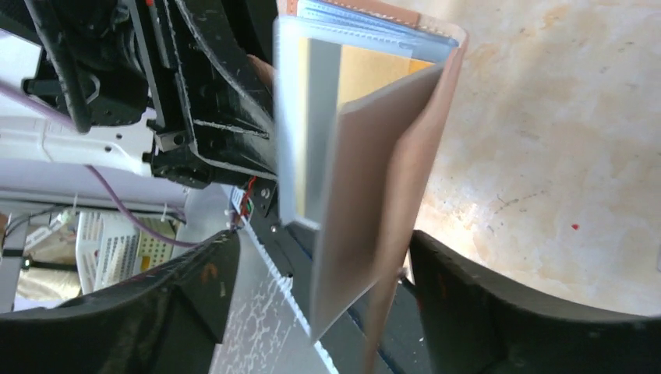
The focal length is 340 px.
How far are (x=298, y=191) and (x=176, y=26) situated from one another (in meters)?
0.097

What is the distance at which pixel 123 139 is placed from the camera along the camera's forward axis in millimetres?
402

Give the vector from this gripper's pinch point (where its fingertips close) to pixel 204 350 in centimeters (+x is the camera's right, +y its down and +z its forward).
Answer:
(-3.6, 3.1, -4.2)

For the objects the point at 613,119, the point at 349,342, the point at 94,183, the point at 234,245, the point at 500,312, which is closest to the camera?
the point at 500,312

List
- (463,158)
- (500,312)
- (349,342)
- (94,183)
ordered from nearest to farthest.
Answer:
(500,312) → (463,158) → (349,342) → (94,183)

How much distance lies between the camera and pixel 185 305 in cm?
9.2

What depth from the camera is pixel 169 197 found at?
0.792 m

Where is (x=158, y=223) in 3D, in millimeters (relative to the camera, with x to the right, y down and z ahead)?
(-429, 84, 834)

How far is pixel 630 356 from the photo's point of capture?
0.144ft

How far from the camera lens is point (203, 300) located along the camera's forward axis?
105 millimetres

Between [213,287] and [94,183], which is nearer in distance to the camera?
[213,287]

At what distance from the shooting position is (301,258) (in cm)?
39.0

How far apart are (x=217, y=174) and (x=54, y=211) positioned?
456 millimetres

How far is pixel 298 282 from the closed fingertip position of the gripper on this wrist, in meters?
0.257

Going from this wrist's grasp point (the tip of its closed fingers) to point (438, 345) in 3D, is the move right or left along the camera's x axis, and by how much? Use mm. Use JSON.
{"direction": "right", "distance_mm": 38}

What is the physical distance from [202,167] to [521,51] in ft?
1.220

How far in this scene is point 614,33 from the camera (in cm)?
18.4

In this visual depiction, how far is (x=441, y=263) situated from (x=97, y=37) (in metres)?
0.238

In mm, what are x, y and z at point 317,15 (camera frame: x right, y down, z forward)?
(-5, -69, 132)

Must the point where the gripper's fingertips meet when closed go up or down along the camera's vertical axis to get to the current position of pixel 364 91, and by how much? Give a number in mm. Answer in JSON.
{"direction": "up", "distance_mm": 58}

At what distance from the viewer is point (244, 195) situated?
21.41 inches

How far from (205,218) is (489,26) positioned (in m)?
0.606

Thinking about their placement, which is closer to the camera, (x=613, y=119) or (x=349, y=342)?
(x=613, y=119)

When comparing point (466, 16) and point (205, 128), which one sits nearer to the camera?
point (205, 128)

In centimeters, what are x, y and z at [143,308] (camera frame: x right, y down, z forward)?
(-4.0, 2.5, 7.1)

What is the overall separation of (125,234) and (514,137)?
85.9cm

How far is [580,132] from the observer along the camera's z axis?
191mm
